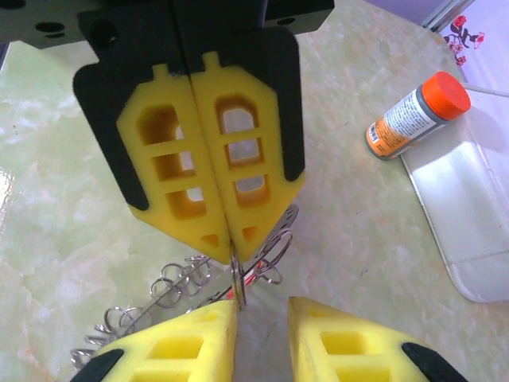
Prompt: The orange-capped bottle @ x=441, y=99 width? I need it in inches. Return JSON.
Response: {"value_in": 1.9}

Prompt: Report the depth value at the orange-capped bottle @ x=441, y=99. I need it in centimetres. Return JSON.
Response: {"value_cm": 31.4}

